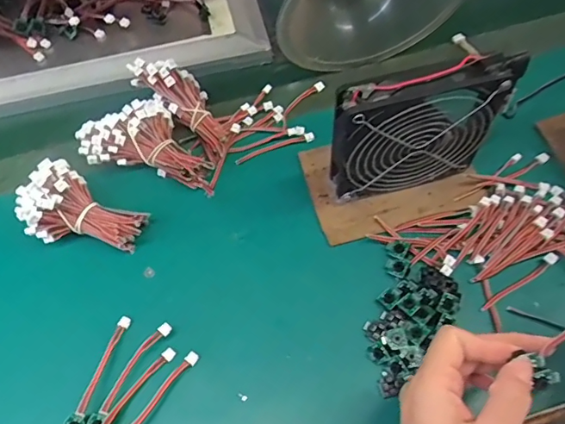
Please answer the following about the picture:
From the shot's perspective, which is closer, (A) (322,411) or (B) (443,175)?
(A) (322,411)

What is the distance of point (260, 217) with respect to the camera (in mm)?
440

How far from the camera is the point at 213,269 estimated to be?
1.383 ft

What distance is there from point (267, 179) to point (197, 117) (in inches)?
3.40

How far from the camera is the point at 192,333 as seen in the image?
392mm

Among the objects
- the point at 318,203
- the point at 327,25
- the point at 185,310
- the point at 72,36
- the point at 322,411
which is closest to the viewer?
the point at 322,411

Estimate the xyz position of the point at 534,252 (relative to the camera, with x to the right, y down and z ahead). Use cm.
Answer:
(20.1, 3.2, 40.4)

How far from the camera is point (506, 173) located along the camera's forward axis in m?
0.454

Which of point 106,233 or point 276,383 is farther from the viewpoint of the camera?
point 106,233

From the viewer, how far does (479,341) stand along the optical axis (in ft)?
0.947

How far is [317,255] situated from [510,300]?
0.153m

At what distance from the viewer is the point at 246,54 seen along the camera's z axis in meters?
0.521

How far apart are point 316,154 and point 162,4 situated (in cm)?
26.4

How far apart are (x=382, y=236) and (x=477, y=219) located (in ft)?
0.259

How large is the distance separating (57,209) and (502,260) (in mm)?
358

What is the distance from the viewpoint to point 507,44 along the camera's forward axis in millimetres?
556

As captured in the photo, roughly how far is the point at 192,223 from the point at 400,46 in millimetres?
270

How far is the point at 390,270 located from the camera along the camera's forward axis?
40.5 cm

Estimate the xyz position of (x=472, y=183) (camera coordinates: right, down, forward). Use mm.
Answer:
(163, -24, 435)

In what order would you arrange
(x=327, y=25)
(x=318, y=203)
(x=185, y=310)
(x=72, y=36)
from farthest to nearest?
(x=72, y=36)
(x=327, y=25)
(x=318, y=203)
(x=185, y=310)

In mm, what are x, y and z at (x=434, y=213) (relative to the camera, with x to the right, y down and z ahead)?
(128, 1, 427)

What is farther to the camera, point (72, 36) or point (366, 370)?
point (72, 36)

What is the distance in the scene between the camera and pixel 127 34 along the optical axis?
55.8 cm
